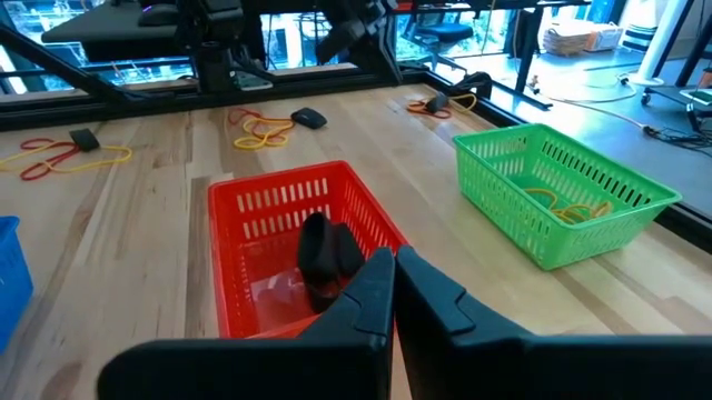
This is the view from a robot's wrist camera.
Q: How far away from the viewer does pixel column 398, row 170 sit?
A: 41.0 cm
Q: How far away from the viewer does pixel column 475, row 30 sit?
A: 353.5 cm
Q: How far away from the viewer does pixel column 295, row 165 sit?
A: 42.2 cm
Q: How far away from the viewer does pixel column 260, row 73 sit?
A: 60.3 cm
